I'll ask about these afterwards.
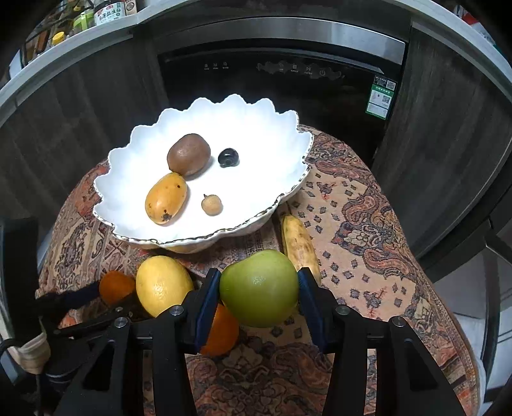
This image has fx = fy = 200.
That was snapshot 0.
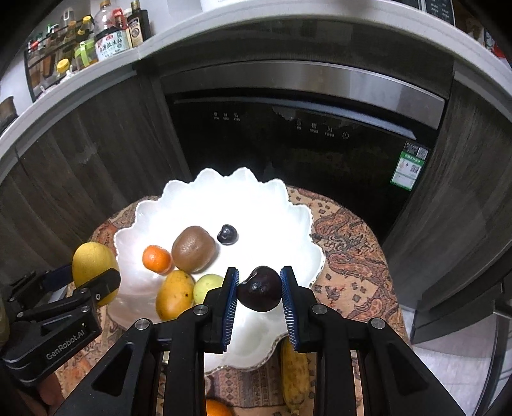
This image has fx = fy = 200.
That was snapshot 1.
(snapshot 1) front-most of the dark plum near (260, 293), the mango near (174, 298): the dark plum
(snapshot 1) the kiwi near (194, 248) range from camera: 23.9cm
